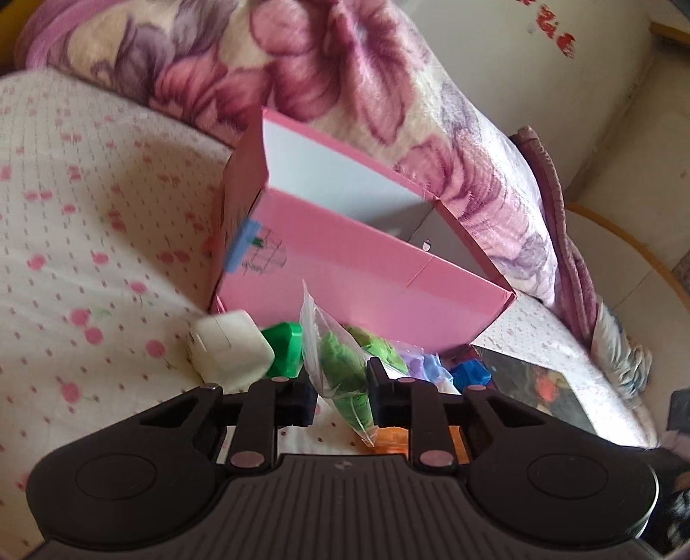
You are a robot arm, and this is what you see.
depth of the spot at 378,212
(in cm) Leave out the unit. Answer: 43.3
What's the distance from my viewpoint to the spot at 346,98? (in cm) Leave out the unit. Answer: 44.1
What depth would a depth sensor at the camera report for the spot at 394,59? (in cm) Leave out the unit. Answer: 44.6
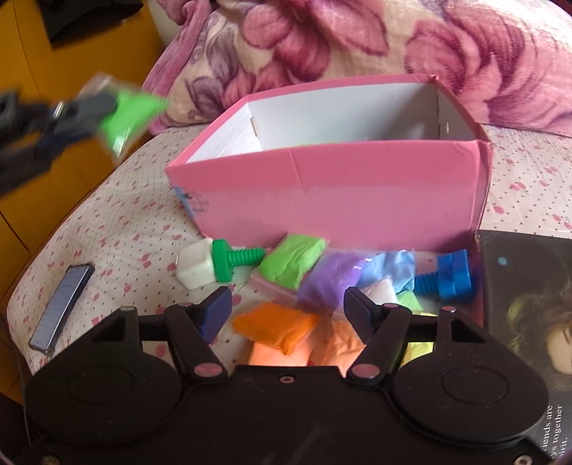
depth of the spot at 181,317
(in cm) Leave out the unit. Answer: 8.1
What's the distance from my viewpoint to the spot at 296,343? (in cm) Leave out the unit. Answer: 16.3
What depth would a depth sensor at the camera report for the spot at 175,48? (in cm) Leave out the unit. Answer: 60.6
